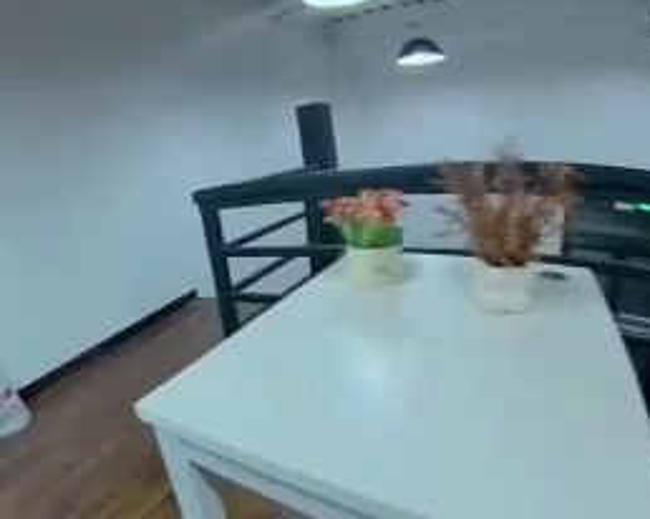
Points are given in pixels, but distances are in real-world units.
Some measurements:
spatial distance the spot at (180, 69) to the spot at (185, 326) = 2.25 m
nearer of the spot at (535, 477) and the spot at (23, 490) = the spot at (535, 477)
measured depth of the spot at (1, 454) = 1.25 m
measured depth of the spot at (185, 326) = 2.76 m
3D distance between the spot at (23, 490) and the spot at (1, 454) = 0.39 m
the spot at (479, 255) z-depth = 0.69 m
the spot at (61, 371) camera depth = 2.02 m
